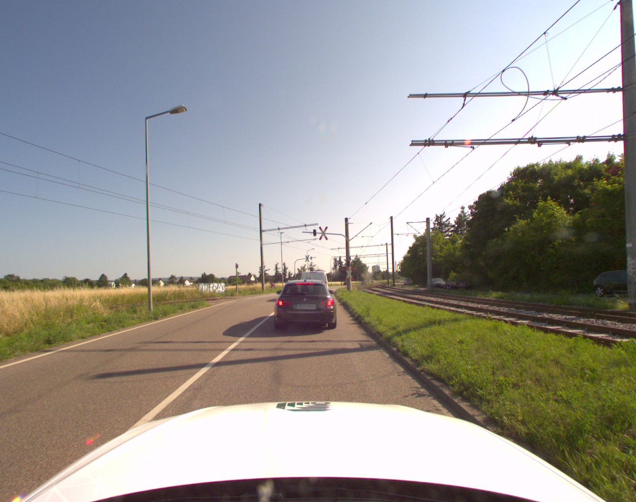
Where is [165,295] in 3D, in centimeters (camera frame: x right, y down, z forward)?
(-1172, 340, 2447)

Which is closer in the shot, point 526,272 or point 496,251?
point 526,272

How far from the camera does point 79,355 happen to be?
20.9 ft

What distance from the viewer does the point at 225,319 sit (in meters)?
12.0

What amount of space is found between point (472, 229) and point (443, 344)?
34869 millimetres

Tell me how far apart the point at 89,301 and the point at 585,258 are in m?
28.7

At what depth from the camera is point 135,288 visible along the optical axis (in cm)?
2443

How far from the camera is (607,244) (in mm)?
22430

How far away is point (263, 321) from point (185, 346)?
439 centimetres

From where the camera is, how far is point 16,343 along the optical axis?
6.99 meters

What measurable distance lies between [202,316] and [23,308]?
18.3ft

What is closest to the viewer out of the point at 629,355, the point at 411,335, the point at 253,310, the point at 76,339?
the point at 629,355

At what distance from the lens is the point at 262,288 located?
1664 inches

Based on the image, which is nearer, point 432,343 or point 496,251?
point 432,343

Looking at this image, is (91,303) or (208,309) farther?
(208,309)

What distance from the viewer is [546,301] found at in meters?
16.2

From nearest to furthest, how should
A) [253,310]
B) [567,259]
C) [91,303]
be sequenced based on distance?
[91,303]
[253,310]
[567,259]

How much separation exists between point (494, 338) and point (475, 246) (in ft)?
112

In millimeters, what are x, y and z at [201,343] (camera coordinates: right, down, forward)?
(-2783, 2173, 7557)

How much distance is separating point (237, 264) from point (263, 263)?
6.23 metres

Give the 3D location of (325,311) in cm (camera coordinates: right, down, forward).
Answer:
(15, 166, 907)

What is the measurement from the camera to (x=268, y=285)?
47.6m

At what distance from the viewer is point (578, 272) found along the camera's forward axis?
2376 cm
